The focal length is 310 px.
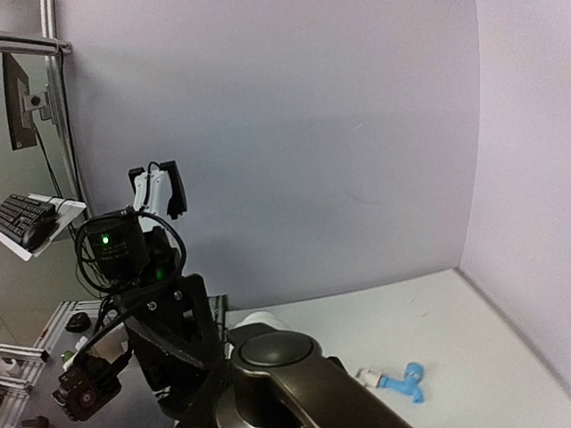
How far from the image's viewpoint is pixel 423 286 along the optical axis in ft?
2.673

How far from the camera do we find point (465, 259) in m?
0.872

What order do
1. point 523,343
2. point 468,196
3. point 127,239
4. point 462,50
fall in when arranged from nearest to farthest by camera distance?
1. point 127,239
2. point 523,343
3. point 462,50
4. point 468,196

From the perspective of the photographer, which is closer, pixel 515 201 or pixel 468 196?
pixel 515 201

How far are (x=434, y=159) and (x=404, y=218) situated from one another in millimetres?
182

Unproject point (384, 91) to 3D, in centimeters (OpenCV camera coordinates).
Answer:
(24.8, -29.2, 65.9)

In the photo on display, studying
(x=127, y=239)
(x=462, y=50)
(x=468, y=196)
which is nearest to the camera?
(x=127, y=239)

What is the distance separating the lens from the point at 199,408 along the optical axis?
6.5cm

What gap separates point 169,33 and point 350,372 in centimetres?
82.4

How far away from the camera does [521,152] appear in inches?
22.64

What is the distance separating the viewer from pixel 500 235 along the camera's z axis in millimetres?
691

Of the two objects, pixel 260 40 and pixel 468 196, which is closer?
pixel 260 40

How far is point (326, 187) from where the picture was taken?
0.738 m

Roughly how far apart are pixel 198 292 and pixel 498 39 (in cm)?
85.4

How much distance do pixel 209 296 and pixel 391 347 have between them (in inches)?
19.71

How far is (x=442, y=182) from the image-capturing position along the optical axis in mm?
773

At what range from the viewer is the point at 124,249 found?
260mm

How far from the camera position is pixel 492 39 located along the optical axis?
56.9 cm

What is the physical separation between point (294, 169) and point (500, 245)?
606 millimetres

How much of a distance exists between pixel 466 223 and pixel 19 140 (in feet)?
3.900

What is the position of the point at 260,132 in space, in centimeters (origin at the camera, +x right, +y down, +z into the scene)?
(-4.2, -18.4, 66.9)

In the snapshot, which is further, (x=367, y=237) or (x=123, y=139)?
(x=367, y=237)

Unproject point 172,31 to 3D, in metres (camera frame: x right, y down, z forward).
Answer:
(-0.228, -0.394, 0.554)
